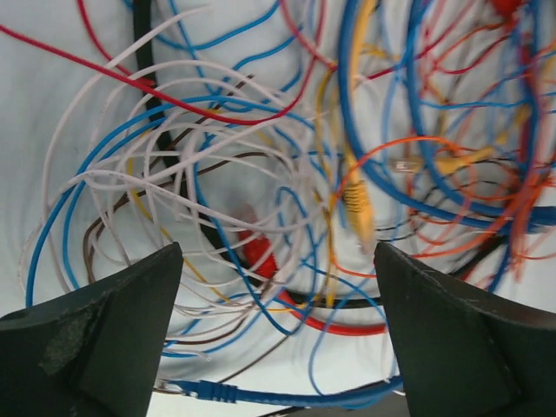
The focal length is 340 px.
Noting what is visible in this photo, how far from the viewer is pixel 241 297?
189 millimetres

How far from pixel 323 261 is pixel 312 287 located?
1.8 cm

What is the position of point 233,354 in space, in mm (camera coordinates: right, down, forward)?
(-28, 85, 200)

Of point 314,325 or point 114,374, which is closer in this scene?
point 114,374

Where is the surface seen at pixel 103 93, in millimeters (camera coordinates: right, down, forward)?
(-70, -46, 132)

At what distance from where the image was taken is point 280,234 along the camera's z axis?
18.0 centimetres

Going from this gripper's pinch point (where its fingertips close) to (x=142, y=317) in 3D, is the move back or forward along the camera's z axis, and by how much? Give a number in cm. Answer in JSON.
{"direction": "back", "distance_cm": 4.5}

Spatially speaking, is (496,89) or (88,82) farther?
(496,89)

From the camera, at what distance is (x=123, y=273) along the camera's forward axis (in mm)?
109

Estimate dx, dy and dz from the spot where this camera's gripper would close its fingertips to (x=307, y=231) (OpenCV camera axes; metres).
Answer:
(0.017, -0.006, 0.040)

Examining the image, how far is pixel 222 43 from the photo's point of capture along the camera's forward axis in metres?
0.144

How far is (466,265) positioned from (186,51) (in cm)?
24.1

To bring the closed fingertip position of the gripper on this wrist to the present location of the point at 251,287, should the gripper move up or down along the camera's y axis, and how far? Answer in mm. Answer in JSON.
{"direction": "down", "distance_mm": 20}

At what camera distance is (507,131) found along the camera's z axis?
0.228 metres

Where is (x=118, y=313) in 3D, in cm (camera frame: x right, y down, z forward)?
(-4.3, 2.7, 9.0)

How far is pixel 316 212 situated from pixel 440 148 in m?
0.091

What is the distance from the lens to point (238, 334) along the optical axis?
0.643 ft

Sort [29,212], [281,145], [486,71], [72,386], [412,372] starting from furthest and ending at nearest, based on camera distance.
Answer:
1. [486,71]
2. [281,145]
3. [29,212]
4. [412,372]
5. [72,386]

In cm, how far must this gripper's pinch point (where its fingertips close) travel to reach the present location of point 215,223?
3.3

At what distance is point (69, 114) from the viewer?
0.117 m

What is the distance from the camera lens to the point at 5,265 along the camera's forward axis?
0.452 ft

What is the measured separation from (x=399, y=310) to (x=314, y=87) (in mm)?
109

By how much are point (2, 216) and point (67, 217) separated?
2.2 cm

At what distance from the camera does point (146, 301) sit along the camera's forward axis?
10.8 centimetres

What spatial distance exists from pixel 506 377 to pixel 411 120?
0.137 metres

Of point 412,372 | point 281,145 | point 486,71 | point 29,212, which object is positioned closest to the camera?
point 412,372
